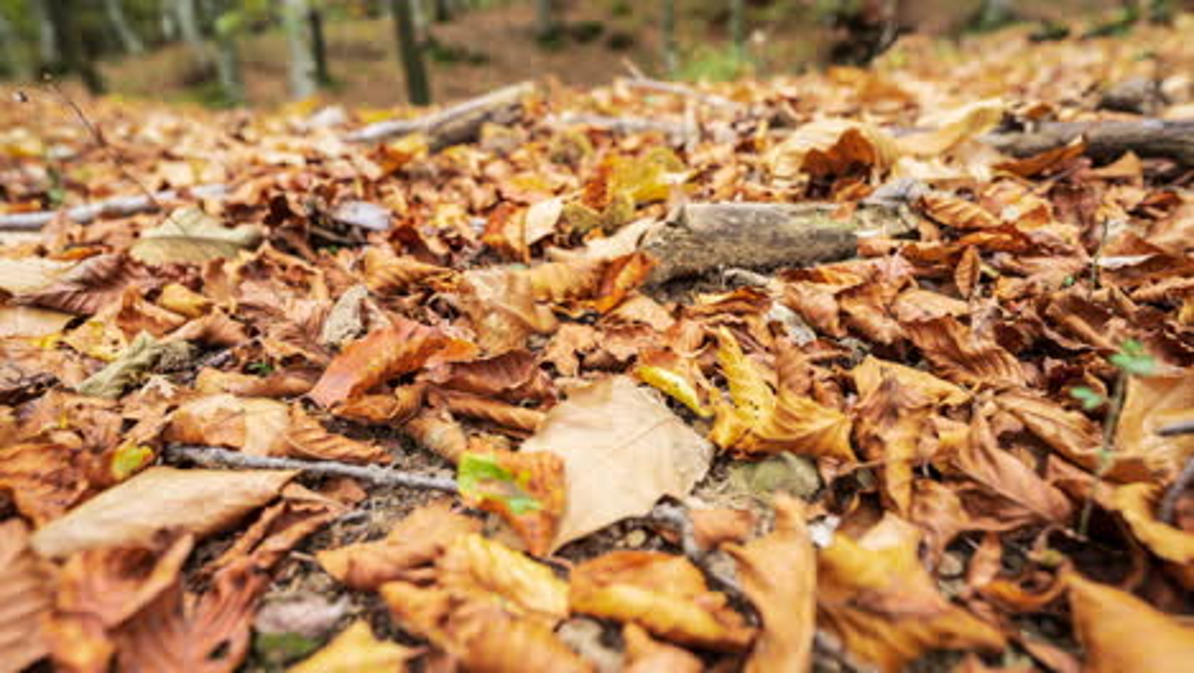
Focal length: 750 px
The z-distance from the camera to the wood bark piece seen at (761, 235) is forty-one centimetres.
The 3D distance between the orange leaf seen at (659, 600) and the dry brown leaf seen at (159, 508) comes to sixteen centimetres.
The small stick seen at (309, 467) lies at a distance from the wood bark piece seen at (761, 235) of about twenty-six centimetres.
Straight-line distance, pixel (503, 421) to pixel (1190, 557): twenty-two centimetres.
As the crow flies, pixel (858, 444) to pixel (1057, 345) is twelve centimetres.
Along the optical axis, the small stick seen at (309, 467) lies beyond the orange leaf seen at (659, 600) by six centimetres.
From the viewpoint of this photo, the dry brown leaf seen at (159, 508) is twenty-four centimetres away.
By my estimate, pixel (858, 444) is twenty-seven centimetres from the camera.
